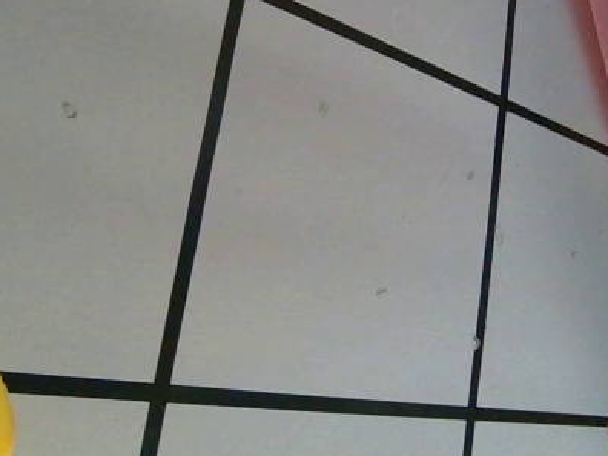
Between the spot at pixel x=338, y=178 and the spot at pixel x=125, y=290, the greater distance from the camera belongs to the spot at pixel x=338, y=178.
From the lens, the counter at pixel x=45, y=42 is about 124 millimetres away.
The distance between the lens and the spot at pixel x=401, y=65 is 177 millimetres.
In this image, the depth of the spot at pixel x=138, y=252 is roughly 135 millimetres.
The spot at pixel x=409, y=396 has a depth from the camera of 175 millimetres.
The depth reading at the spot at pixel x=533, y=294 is 206 millimetres.
